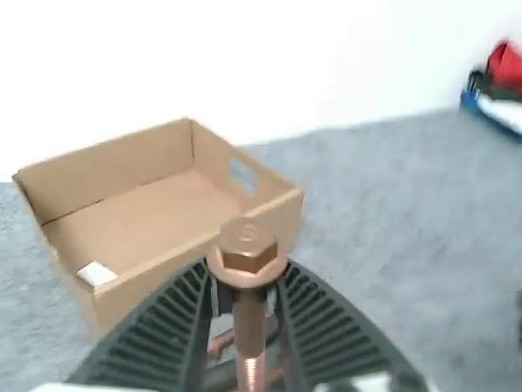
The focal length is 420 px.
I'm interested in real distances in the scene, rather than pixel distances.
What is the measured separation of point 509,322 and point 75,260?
0.38 m

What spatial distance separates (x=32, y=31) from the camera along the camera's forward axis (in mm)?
407

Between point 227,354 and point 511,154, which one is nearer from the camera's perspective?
point 227,354

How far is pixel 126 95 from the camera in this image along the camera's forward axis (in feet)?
1.57

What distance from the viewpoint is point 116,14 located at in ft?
1.40

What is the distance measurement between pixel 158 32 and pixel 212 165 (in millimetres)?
153

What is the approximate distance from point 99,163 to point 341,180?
0.27 meters

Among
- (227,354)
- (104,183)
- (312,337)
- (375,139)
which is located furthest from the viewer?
(375,139)

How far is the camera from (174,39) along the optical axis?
46.4 cm

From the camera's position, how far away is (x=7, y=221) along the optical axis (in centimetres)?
43.1

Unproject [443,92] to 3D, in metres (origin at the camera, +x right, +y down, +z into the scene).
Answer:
(0.291, -0.165, 0.665)

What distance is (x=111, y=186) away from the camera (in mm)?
441

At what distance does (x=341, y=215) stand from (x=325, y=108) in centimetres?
20.2

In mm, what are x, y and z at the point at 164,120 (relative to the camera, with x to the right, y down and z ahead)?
(-117, -92, 513)

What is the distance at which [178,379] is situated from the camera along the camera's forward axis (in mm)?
81

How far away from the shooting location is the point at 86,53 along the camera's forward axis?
1.434 ft

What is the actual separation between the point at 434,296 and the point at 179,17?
14.88 inches

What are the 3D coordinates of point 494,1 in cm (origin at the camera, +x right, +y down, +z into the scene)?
(34.1, -28.4, 60.3)

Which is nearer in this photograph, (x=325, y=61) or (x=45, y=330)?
(x=45, y=330)

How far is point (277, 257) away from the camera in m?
0.12

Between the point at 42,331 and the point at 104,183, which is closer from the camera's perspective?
the point at 42,331

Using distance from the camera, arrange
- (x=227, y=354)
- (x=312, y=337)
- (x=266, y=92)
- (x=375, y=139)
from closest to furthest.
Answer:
(x=312, y=337) < (x=227, y=354) < (x=266, y=92) < (x=375, y=139)

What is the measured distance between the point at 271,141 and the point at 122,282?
1.152 ft
